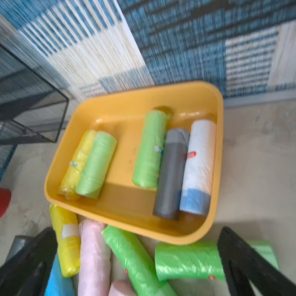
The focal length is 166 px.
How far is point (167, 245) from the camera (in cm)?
24.5
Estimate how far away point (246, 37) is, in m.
0.253
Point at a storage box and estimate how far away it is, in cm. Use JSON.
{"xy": [128, 112], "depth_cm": 41.5}
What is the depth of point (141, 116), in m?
0.408
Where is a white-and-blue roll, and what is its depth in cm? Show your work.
Pixel: (198, 164)
Endpoints: (194, 214), (204, 119)
Apparent size = sqrt((204 - 194)^2 + (214 - 119)^2) = 96 px
True size: about 14.7 cm
Depth = focal length * true size / apparent size = 166 * 14.7 / 96 = 25.4 cm
